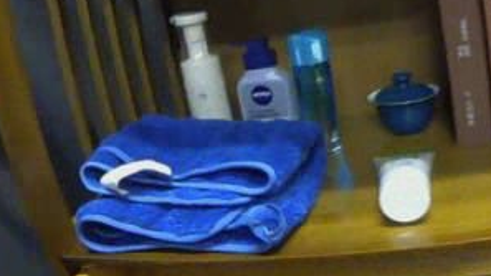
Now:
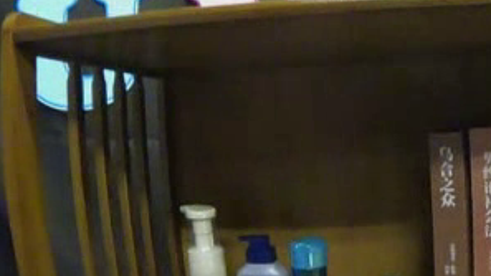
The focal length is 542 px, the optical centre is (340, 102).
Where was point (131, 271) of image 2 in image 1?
[122, 94]
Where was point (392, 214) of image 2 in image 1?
[398, 9]
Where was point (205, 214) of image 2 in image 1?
[196, 19]
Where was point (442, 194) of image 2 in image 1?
out of view
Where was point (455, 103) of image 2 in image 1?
out of view
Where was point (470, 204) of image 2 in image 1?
out of view
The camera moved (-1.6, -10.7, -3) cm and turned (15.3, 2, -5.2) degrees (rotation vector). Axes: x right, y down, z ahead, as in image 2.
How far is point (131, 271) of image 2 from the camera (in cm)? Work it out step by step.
In image 1: (122, 94)
Lens distortion: too large to triangulate
Depth by eye ≈ 54.7 cm
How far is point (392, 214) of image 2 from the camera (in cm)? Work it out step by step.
In image 1: (398, 9)
Lens distortion: too large to triangulate
Depth by eye ≈ 68.5 cm
